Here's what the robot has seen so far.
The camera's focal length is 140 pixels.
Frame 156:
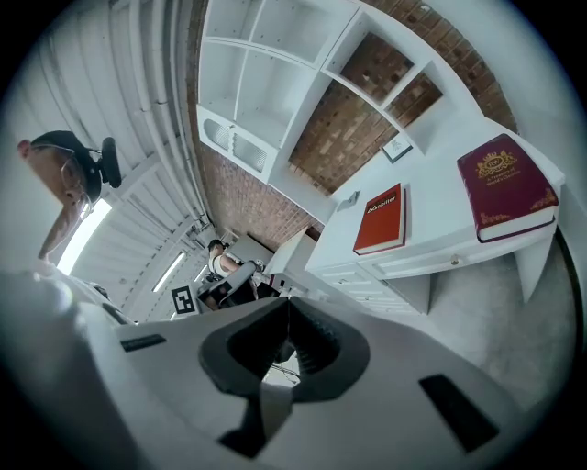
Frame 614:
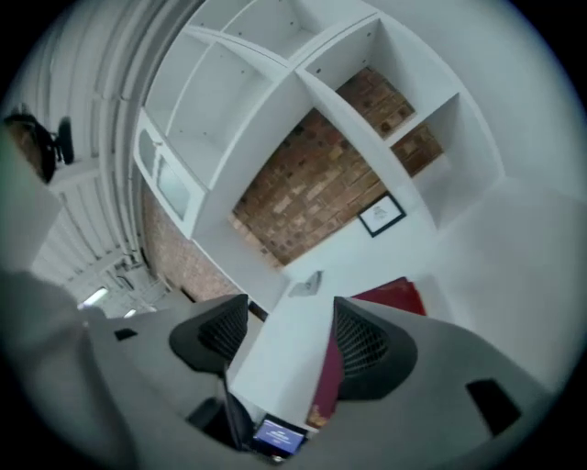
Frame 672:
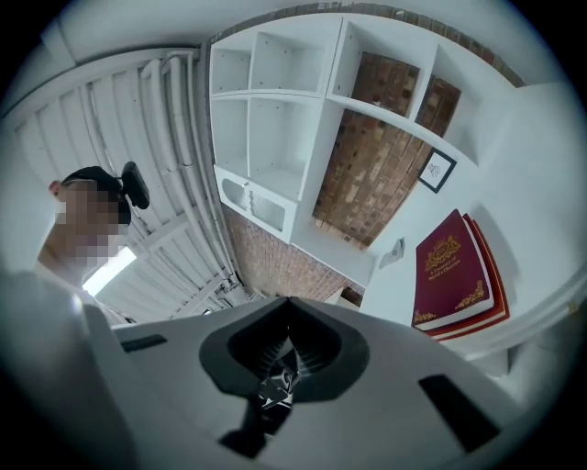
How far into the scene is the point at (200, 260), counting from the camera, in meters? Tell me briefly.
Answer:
I'd estimate 2.33m.
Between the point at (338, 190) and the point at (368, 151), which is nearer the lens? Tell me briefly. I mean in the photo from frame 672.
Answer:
Looks like the point at (368, 151).
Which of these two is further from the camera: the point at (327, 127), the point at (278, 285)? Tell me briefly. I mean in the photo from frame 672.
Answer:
The point at (278, 285) is further.
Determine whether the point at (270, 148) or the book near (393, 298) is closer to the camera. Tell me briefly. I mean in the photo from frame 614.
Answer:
Going with the book near (393, 298).
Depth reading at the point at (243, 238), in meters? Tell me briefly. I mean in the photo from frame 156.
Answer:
Around 2.78m.
